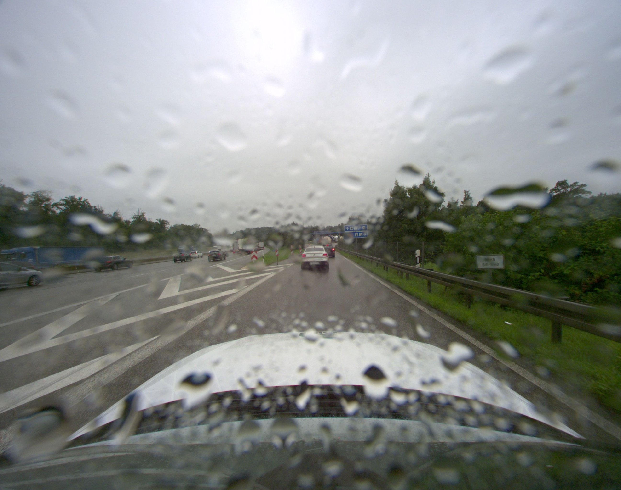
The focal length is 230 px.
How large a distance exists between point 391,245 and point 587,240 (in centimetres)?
1352

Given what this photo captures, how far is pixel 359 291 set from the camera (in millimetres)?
7646

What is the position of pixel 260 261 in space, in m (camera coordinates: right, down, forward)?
(-5.48, 1.81, 23.48)

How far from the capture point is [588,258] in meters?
4.84

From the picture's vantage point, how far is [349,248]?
117 feet

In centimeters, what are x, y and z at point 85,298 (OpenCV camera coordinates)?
(-812, 192, 823)

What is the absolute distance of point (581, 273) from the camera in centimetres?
514

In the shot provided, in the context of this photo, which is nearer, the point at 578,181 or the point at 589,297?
the point at 589,297

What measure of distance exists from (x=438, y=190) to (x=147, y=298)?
20.7m

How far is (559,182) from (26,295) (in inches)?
4098

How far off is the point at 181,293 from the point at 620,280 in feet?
36.3

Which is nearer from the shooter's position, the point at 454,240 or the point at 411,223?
the point at 454,240

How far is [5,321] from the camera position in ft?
18.9

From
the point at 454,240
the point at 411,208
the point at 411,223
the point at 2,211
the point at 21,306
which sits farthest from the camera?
the point at 2,211

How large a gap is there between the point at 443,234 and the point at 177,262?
3741cm

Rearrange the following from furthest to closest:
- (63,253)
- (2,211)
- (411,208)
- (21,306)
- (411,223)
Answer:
(2,211)
(63,253)
(411,208)
(411,223)
(21,306)

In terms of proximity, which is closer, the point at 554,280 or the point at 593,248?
the point at 593,248

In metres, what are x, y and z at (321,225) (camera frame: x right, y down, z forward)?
(1.62, -4.08, 54.25)

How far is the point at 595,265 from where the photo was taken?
15.7 ft

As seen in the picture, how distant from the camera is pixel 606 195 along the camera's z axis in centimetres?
6258

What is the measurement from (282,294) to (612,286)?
7.42 m

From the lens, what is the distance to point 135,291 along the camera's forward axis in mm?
8984

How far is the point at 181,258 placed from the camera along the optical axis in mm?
35564
